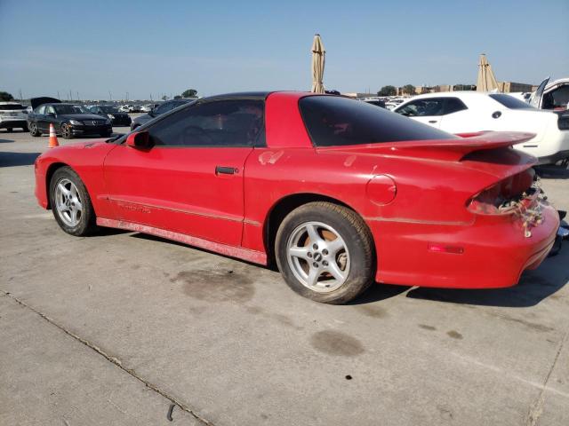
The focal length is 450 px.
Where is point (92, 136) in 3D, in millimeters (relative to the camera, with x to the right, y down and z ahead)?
(-7653, -3072, 17859)

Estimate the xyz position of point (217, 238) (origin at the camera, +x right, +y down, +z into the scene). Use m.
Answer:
(-0.49, 0.19, 3.29)

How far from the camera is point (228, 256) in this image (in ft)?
12.3

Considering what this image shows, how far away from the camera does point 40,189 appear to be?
4570 mm

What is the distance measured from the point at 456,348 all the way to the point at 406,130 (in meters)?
1.49

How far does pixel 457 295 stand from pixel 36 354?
8.37 ft

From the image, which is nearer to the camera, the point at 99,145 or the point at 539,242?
the point at 539,242

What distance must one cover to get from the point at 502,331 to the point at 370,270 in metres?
0.81

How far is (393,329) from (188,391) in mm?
1201

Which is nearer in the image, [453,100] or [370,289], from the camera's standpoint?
[370,289]

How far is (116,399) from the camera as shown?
6.46 feet

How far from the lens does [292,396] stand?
78.4 inches

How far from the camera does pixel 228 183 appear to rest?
10.2ft

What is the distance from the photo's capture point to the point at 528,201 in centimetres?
267

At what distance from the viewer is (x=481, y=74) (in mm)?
15617

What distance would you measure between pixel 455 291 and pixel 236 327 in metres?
1.54

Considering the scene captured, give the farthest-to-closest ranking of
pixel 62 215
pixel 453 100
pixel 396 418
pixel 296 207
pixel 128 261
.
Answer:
1. pixel 453 100
2. pixel 62 215
3. pixel 128 261
4. pixel 296 207
5. pixel 396 418

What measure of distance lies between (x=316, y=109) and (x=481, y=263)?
1.49m

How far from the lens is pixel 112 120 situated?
80.6 ft

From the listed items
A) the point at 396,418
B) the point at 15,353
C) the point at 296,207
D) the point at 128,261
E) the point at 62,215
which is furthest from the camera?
the point at 62,215

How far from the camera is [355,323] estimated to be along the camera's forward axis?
2.64 metres

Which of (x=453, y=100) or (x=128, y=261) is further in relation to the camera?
(x=453, y=100)

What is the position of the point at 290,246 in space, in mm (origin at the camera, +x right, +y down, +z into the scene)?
(38, 219, 2938)
